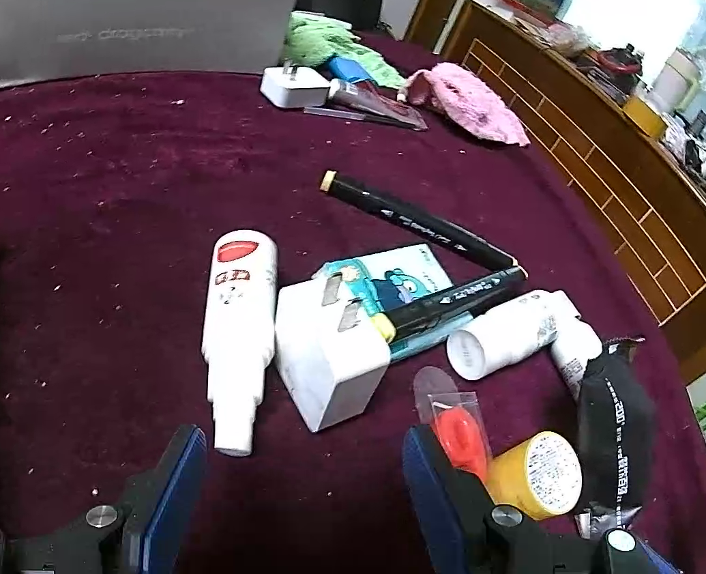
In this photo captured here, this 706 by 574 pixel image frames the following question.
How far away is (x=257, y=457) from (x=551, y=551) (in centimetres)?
11.9

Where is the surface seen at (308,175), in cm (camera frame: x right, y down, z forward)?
(-2.8, -7.6, 27.5)

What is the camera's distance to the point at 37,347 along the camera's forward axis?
0.461ft

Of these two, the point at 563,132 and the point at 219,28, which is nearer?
the point at 219,28

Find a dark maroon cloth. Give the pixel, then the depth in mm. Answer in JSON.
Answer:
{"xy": [136, 166], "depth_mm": 227}

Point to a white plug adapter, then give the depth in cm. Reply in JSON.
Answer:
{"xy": [333, 360], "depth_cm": 13.6}

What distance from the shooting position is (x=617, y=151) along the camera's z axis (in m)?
0.766

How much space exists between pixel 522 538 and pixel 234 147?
0.898 ft

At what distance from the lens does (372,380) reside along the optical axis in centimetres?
14.9

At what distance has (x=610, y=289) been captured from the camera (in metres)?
0.340

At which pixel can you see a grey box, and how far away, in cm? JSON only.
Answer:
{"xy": [128, 31], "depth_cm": 25.7}

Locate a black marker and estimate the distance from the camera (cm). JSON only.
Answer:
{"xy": [456, 301], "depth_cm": 20.6}

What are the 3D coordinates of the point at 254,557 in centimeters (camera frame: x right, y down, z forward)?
(-3.4, 9.8, 12.6)

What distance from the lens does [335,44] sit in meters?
0.411

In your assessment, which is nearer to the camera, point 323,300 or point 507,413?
point 323,300

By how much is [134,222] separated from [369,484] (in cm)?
17.5

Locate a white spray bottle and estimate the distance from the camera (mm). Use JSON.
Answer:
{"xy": [238, 332], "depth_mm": 156}

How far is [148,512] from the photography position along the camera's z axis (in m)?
0.068

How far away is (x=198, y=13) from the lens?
27.2 centimetres

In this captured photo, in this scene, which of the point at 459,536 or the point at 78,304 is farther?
the point at 78,304

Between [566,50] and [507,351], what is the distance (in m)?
1.108

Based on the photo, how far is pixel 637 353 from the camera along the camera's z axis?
0.299 m
